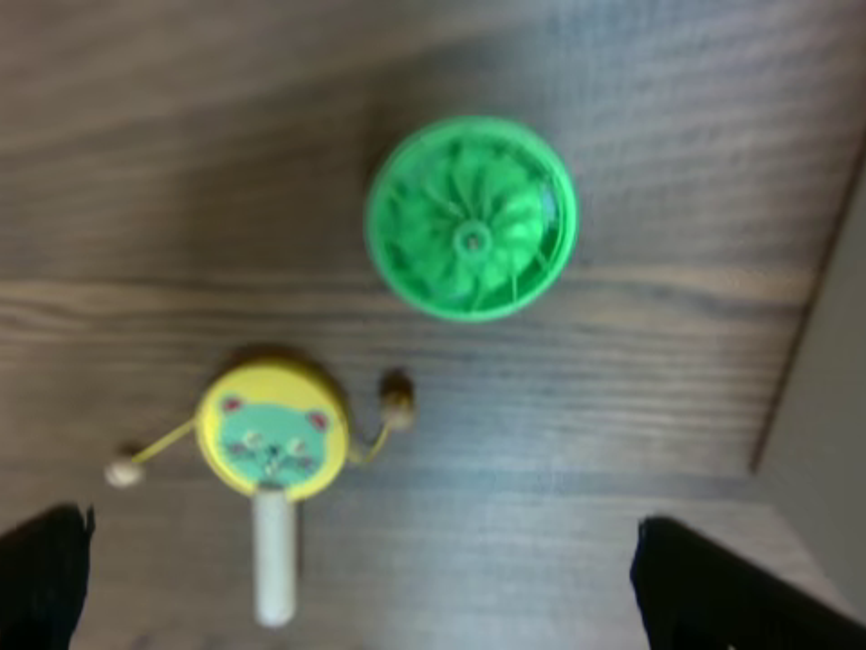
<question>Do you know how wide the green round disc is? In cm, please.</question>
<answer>5.0</answer>
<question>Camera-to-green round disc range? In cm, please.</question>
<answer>14.1</answer>
